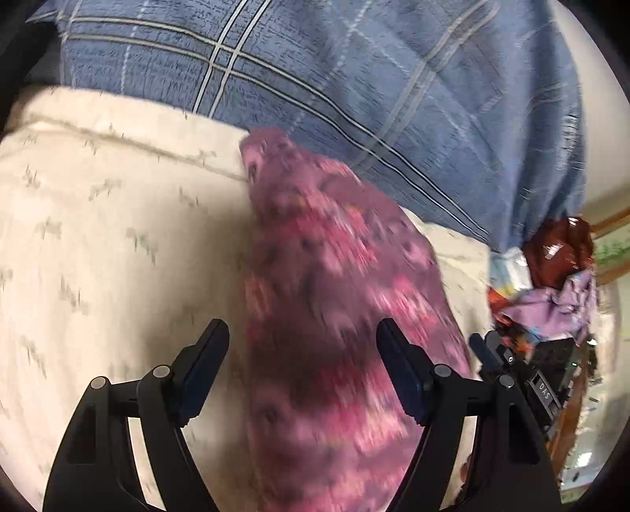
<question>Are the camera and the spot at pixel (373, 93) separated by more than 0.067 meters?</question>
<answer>yep</answer>
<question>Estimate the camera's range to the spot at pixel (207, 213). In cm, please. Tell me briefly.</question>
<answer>Looking through the camera, the spot at pixel (207, 213) is about 14.7 centimeters away.</answer>
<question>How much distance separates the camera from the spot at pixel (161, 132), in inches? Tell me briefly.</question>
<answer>The estimated depth of the spot at pixel (161, 132) from the camera is 5.5 inches.</answer>
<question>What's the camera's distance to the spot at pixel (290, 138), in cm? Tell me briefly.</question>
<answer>The spot at pixel (290, 138) has a depth from the camera of 17.9 centimeters.</answer>
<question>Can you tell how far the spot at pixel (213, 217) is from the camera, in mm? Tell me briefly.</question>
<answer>Along the camera's viewing axis, the spot at pixel (213, 217) is 149 millimeters out.</answer>
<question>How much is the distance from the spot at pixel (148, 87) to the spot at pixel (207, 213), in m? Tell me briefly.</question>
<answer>Straight-line distance, the spot at pixel (148, 87) to the spot at pixel (207, 213): 0.113 meters.</answer>
